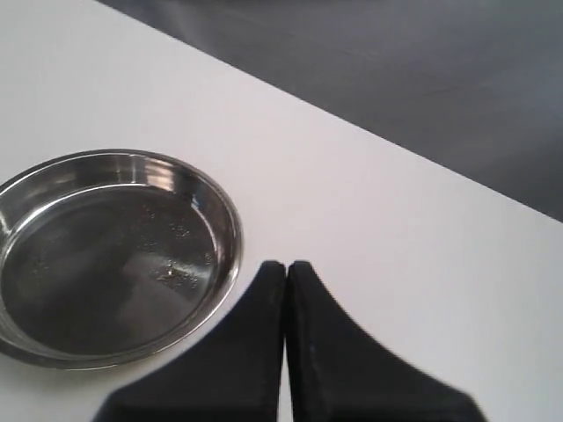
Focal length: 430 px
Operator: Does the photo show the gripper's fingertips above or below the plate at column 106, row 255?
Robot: Below
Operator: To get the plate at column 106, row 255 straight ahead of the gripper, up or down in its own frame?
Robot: Down
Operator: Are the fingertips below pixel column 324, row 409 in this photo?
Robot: No
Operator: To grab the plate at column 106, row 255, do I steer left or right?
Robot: Left
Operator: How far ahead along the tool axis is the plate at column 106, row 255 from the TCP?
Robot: Approximately 26.5 centimeters
